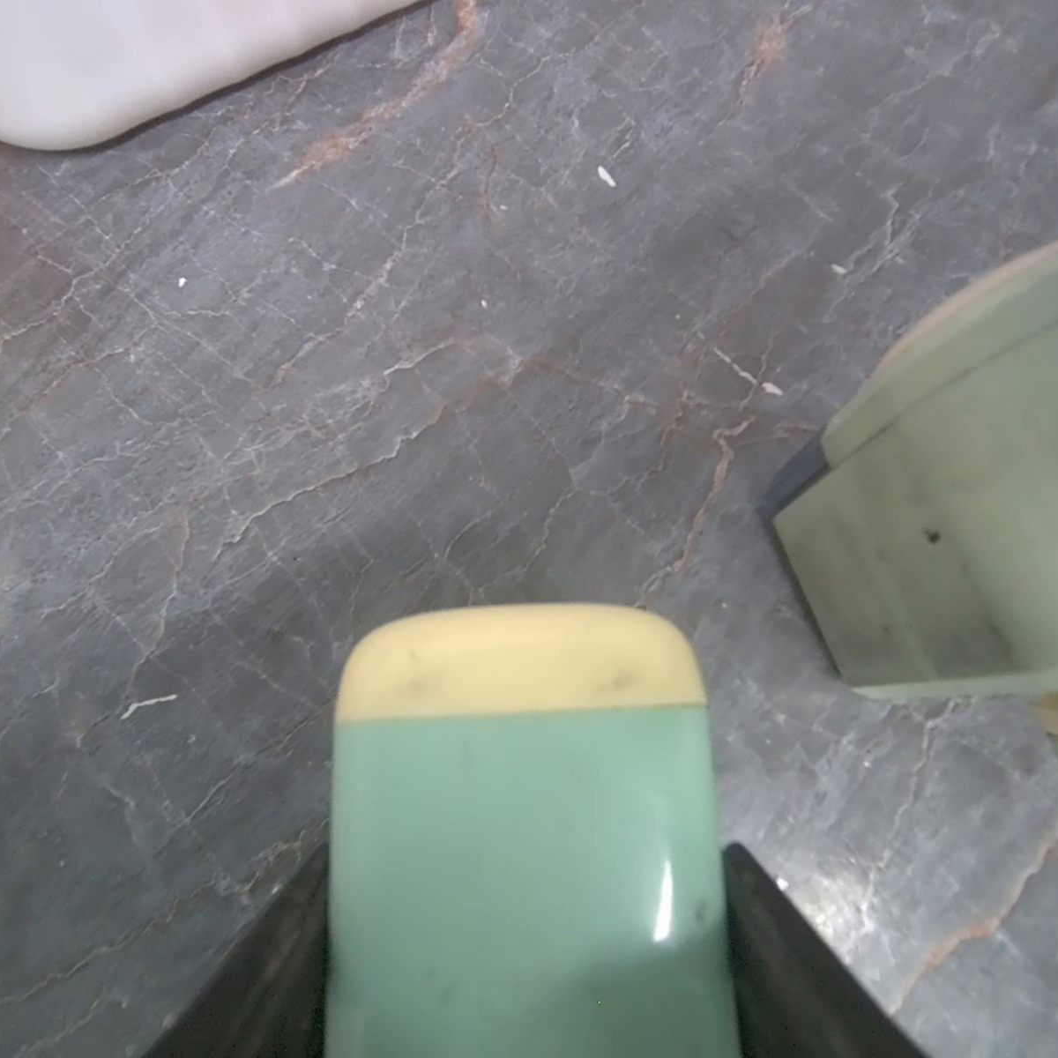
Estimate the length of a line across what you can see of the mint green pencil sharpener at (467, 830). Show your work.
True size ≈ 5.1 cm
Opposite edges: (331, 830), (717, 830)
Size in pixels = 717 - 331 = 386 px
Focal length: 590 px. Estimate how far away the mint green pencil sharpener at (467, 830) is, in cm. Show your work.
Depth = focal length × true size / size in pixels = 590 × 5.1 / 386 = 7.8 cm
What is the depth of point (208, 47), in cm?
18.7
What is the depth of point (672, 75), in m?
0.214
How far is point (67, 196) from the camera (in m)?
0.199
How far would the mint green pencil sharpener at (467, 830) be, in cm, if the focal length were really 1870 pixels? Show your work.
Depth = focal length × true size / size in pixels = 1870 × 5.1 / 386 = 24.7 cm
